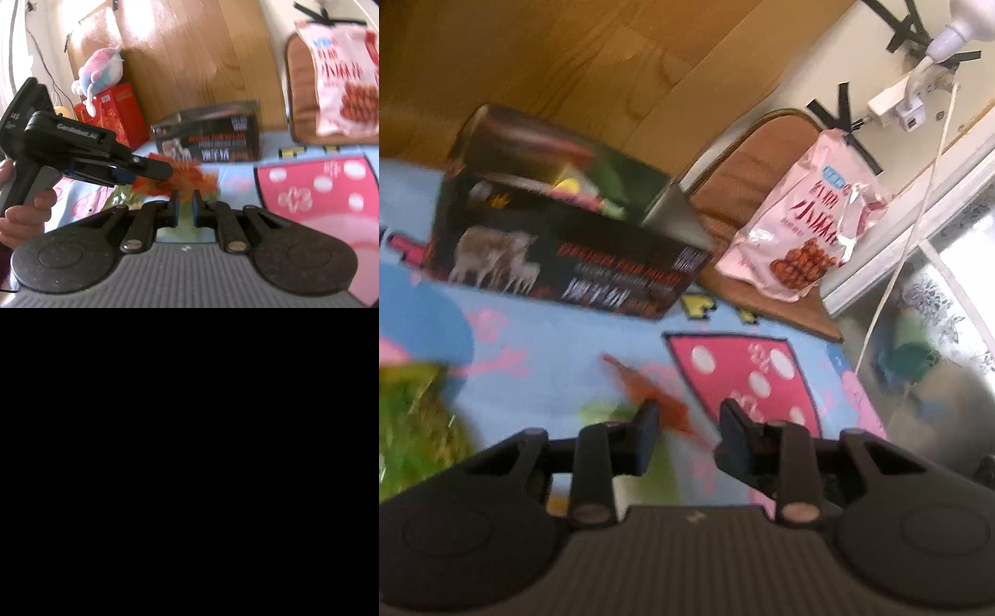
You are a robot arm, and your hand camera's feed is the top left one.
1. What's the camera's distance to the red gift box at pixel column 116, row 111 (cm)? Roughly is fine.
~44 cm
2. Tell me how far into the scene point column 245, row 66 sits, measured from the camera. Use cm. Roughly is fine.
~35 cm
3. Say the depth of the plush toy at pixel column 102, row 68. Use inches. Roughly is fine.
~15 in
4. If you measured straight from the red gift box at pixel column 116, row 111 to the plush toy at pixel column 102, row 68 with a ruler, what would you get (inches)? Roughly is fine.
~5 in
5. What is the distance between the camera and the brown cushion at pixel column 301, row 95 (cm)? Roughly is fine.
~32 cm
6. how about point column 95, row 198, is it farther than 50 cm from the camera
no
